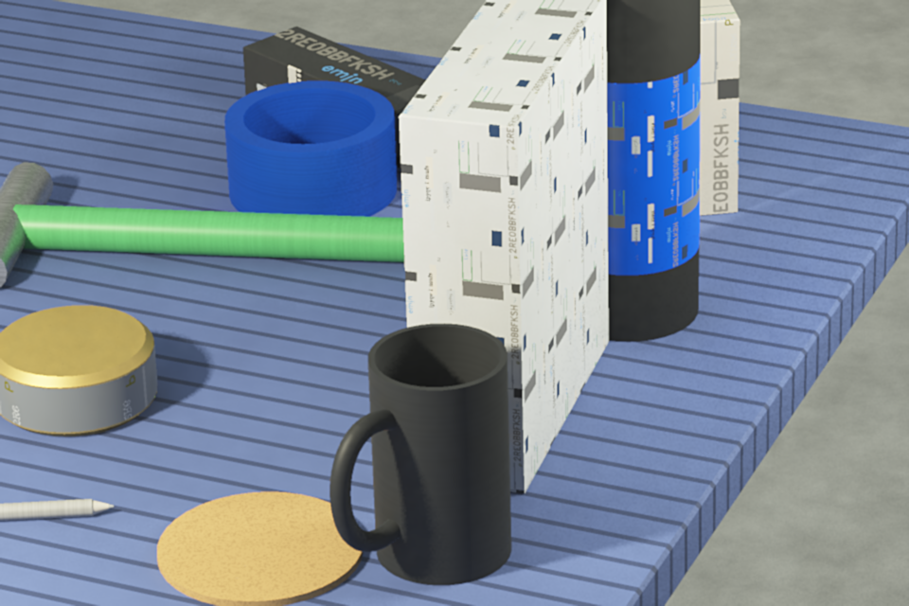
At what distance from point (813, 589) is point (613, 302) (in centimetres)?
113.0

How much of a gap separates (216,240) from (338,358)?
0.437 feet

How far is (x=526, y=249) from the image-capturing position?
165.3 centimetres

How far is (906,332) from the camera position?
3.304 m

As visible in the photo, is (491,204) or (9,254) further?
(9,254)

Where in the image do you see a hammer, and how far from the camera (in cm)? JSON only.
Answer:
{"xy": [181, 229], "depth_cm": 192.7}

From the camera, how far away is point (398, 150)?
6.652ft

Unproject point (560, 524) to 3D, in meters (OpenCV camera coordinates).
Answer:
(0.051, 0.107, 1.679)

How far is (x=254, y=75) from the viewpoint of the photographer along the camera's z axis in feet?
6.916

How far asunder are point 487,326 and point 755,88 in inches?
85.81

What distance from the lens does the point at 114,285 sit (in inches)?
75.31

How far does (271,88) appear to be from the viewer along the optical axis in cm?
202.3

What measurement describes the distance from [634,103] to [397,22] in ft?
7.349

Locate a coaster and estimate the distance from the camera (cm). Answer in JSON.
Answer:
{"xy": [256, 550], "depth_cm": 165.7}

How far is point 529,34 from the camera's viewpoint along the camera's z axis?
1.706m

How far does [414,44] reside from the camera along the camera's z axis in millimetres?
3939

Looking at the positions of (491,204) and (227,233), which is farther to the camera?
(227,233)

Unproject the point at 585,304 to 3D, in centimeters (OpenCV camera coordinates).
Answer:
(6.7, 0.1, 178.0)

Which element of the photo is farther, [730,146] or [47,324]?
[730,146]
